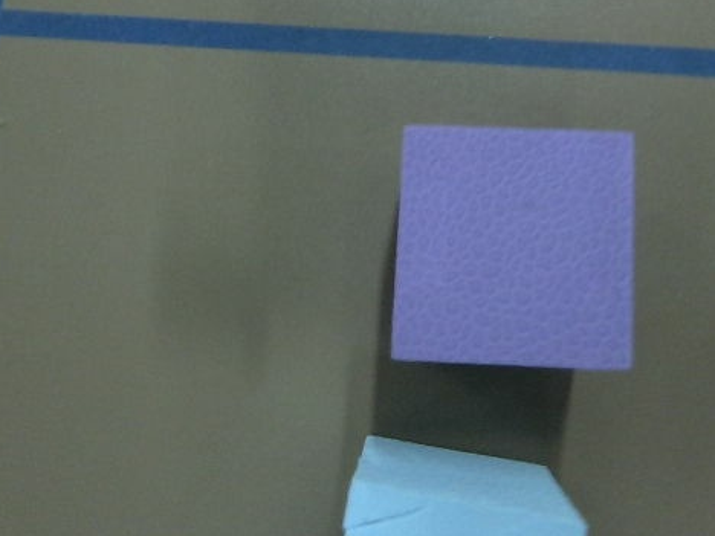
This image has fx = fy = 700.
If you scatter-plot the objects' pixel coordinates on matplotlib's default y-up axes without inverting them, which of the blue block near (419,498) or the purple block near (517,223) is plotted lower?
The purple block

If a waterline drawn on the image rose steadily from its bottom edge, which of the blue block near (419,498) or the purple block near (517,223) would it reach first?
The blue block

